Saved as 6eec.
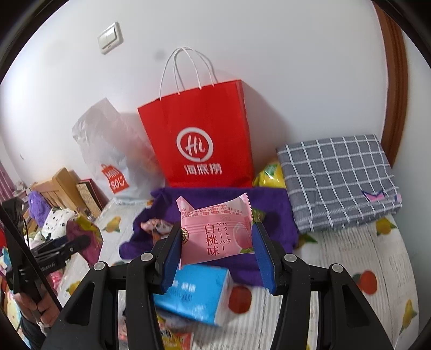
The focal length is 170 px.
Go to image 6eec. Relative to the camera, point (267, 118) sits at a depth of 391 millimetres.
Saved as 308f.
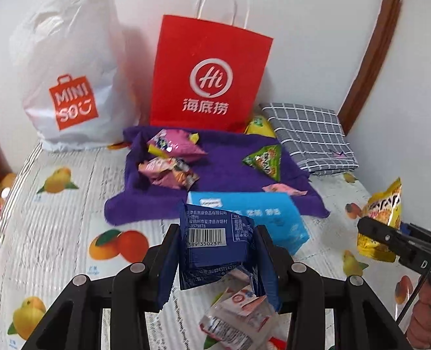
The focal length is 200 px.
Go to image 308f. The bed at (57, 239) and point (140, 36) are 425 millimetres apart.
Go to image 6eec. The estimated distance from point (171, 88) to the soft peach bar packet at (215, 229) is 402 millimetres.
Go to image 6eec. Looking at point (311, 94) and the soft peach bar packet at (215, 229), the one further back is point (311, 94).
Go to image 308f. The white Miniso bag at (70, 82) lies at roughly 250 millimetres from the camera.
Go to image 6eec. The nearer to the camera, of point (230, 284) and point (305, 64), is point (230, 284).
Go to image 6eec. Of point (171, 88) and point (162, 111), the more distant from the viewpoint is point (171, 88).
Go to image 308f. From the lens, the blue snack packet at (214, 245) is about 101 millimetres away.
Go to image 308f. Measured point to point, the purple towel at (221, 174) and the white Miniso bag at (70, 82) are 332 millimetres apart.
